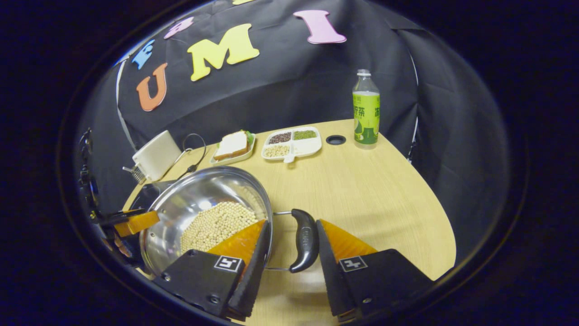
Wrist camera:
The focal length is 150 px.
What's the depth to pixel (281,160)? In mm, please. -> 358 millimeters
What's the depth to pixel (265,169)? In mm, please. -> 343 millimeters
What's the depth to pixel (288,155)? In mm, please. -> 339 millimeters
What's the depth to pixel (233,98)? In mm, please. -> 555 millimeters
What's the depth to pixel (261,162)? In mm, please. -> 370 millimeters
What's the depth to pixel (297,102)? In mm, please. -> 569 millimeters
